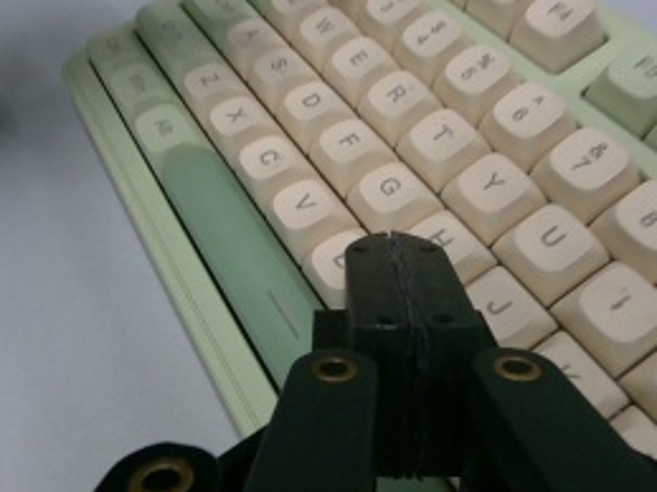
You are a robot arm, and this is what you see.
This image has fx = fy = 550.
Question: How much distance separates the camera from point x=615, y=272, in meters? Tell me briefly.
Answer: The camera is separated from point x=615, y=272 by 0.109 meters.

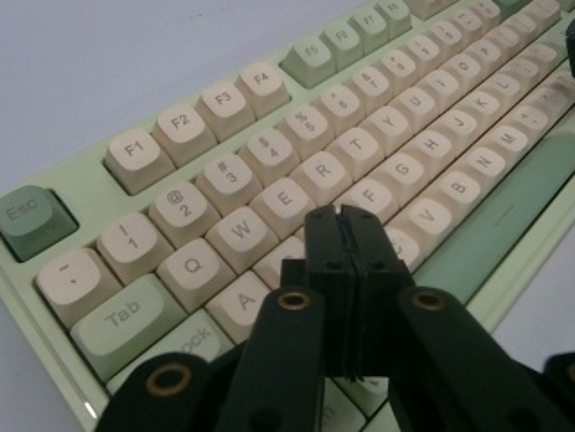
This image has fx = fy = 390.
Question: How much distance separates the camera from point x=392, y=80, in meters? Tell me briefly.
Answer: The camera is separated from point x=392, y=80 by 0.170 meters.

